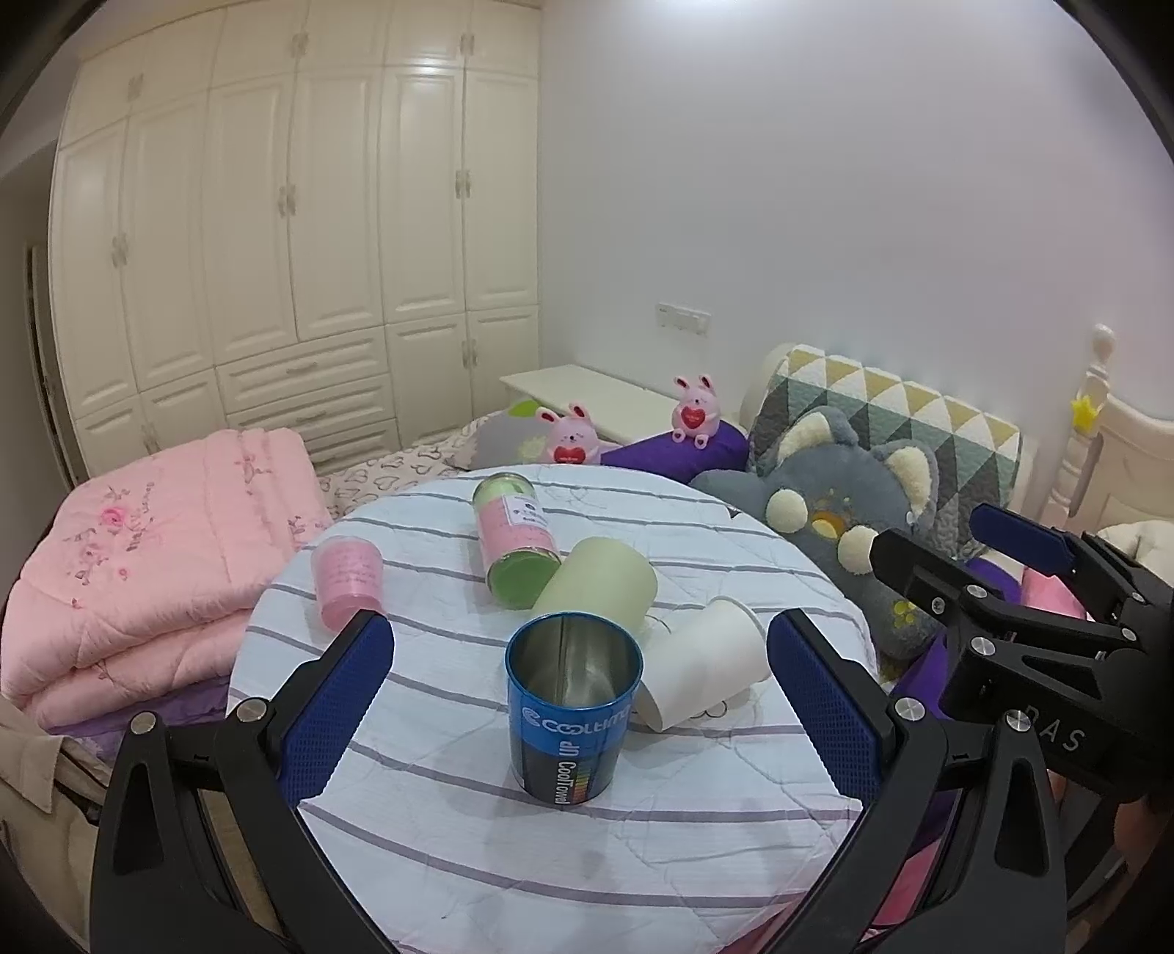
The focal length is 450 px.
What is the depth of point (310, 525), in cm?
89.4
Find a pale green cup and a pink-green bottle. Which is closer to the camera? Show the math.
Pale green cup: at (596, 584), depth ≈ 30.9 cm
Pink-green bottle: at (514, 540), depth ≈ 36.1 cm
Depths: 30.9 < 36.1
Answer: pale green cup
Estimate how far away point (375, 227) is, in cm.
154.1
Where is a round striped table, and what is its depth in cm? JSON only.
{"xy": [456, 845], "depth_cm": 18.9}
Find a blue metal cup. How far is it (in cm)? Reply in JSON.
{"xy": [573, 716], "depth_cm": 17.6}
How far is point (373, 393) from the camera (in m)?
1.840
